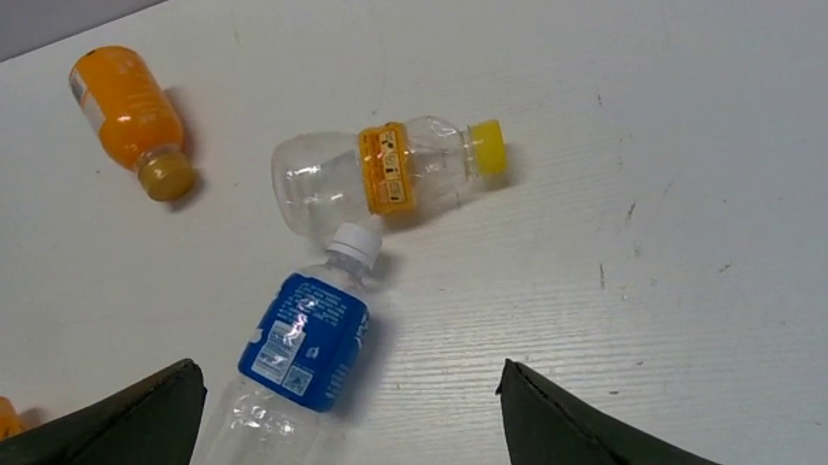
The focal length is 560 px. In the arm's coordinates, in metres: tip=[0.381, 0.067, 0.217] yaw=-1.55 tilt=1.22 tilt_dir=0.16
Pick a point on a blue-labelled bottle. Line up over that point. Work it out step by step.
Blue-labelled bottle: pixel (299, 355)
Spot straight below the gripper: (482, 437)
Error right in the picture ≈ -0.092 m
Error up in the picture ≈ 0.044 m
Picture right, in the arm's axes = (cos(yaw), sin(yaw)) = (cos(-1.55), sin(-1.55)) = (0.021, -1.000)
Picture up, in the arm's axes = (-sin(yaw), cos(yaw)) = (1.000, 0.021)
Move = error right × picture right + error up × picture up = -0.092 × (0.021, -1.000) + 0.044 × (1.000, 0.021) = (0.042, 0.093) m
Goal = tip + move = (0.381, 0.067) + (0.042, 0.093) = (0.423, 0.160) m
Length of the move = √(0.042² + 0.093²) = 0.102 m
Lined up before moving (within 0.02 m)? 0.102 ≥ 0.02, so no
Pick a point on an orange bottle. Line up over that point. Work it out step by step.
Orange bottle: pixel (136, 124)
Spot straight below the gripper: (482, 437)
Error right in the picture ≈ -0.239 m
Error up in the picture ≈ 0.234 m
Picture right, in the arm's axes = (cos(yaw), sin(yaw)) = (cos(-1.55), sin(-1.55)) = (0.021, -1.000)
Picture up, in the arm's axes = (-sin(yaw), cos(yaw)) = (1.000, 0.021)
Move = error right × picture right + error up × picture up = -0.239 × (0.021, -1.000) + 0.234 × (1.000, 0.021) = (0.229, 0.244) m
Goal = tip + move = (0.381, 0.067) + (0.229, 0.244) = (0.610, 0.311) m
Length of the move = √(0.229² + 0.244²) = 0.335 m
Lined up before moving (within 0.02 m)? 0.335 ≥ 0.02, so no
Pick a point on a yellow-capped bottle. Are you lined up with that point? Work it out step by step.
Yellow-capped bottle: pixel (335, 177)
Spot straight below the gripper: (482, 437)
Error right in the picture ≈ -0.080 m
Error up in the picture ≈ 0.164 m
Picture right, in the arm's axes = (cos(yaw), sin(yaw)) = (cos(-1.55), sin(-1.55)) = (0.021, -1.000)
Picture up, in the arm's axes = (-sin(yaw), cos(yaw)) = (1.000, 0.021)
Move = error right × picture right + error up × picture up = -0.080 × (0.021, -1.000) + 0.164 × (1.000, 0.021) = (0.162, 0.083) m
Goal = tip + move = (0.381, 0.067) + (0.162, 0.083) = (0.543, 0.150) m
Length of the move = √(0.162² + 0.083²) = 0.182 m
Lined up (within 0.02 m)? 0.182 ≥ 0.02, so no
